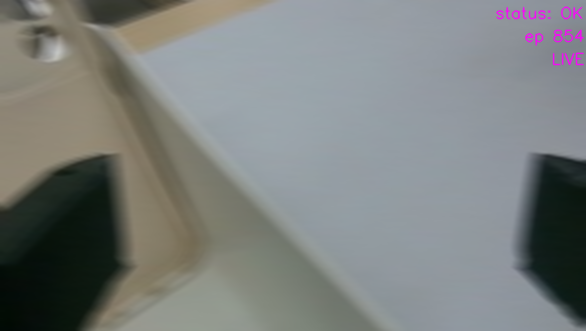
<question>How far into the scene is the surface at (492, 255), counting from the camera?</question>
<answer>0.256 m</answer>
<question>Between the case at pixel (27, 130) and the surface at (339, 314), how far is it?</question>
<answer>0.164 m</answer>
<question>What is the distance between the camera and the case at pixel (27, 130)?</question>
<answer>0.215 m</answer>
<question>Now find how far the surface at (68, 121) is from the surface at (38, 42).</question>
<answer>0.046 m</answer>
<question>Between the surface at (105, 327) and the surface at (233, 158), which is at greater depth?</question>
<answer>the surface at (233, 158)</answer>
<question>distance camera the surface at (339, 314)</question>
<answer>0.145 m</answer>
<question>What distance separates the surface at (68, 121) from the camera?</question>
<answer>0.223 m</answer>
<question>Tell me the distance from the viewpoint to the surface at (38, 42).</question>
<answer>0.232 m</answer>
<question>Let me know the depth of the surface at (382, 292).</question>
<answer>0.242 m</answer>
